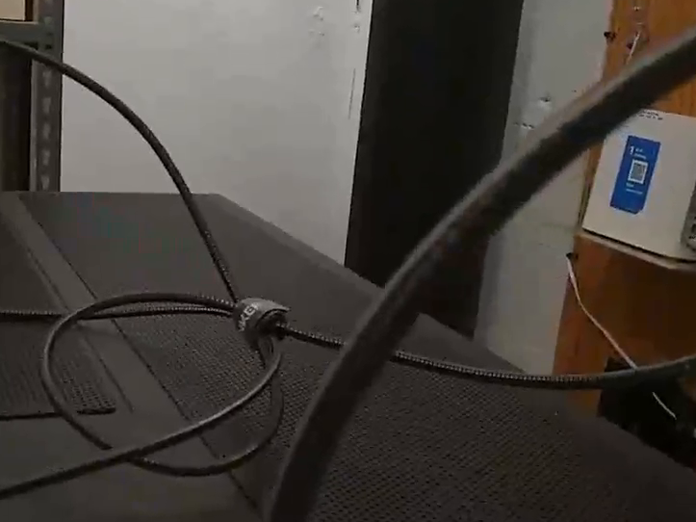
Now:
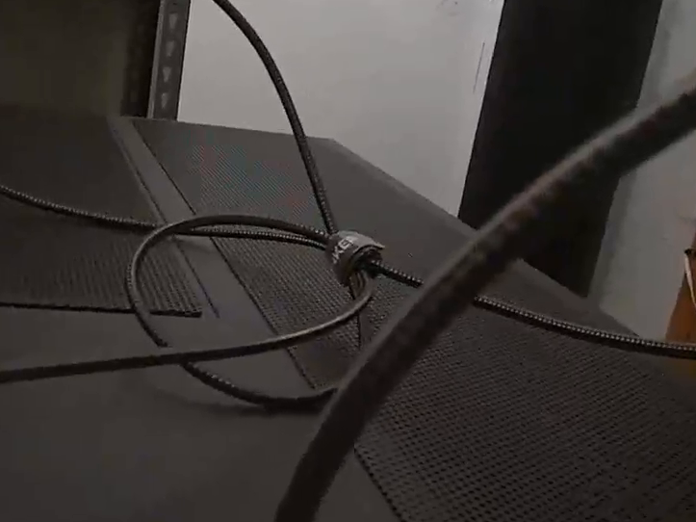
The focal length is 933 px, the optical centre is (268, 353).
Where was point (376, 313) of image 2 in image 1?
[290, 380]
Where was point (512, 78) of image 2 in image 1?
[385, 105]
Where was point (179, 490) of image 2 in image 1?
out of view
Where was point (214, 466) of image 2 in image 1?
out of view
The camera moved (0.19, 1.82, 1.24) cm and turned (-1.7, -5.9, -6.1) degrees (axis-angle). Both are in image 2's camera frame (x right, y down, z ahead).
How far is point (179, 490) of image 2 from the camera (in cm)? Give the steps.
Same point in image 1: out of view, so can't triangulate
Depth by eye ≈ 20.5 cm
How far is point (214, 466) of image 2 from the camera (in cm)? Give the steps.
Same point in image 1: out of view, so can't triangulate
Depth by eye ≈ 21.7 cm
